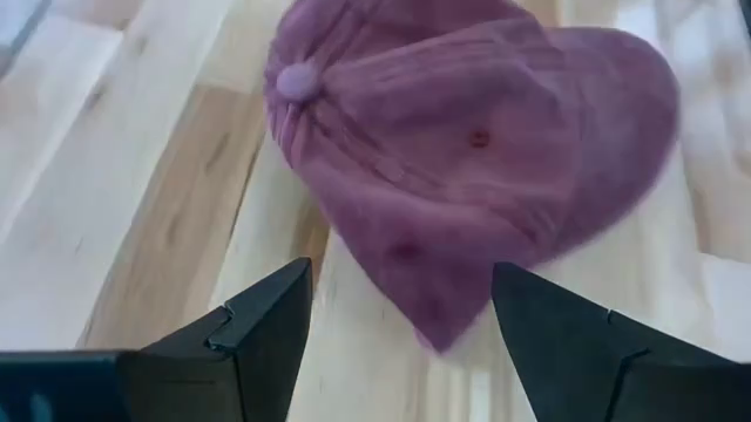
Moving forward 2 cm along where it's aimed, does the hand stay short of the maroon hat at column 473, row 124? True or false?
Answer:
True
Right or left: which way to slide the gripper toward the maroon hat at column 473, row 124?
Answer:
Right
